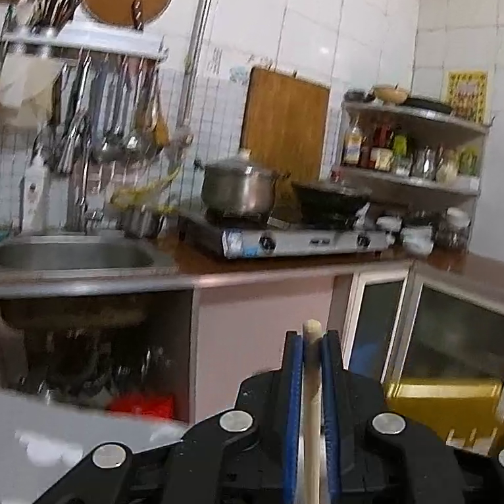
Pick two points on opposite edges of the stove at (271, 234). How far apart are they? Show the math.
True span: about 80.4 cm
Edge pixels: (178, 229), (392, 242)
Span in pixels = sqrt((392 - 178)^2 + (242 - 229)^2) = 214 px
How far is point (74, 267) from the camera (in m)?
0.890
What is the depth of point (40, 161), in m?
1.088
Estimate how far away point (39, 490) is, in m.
0.260
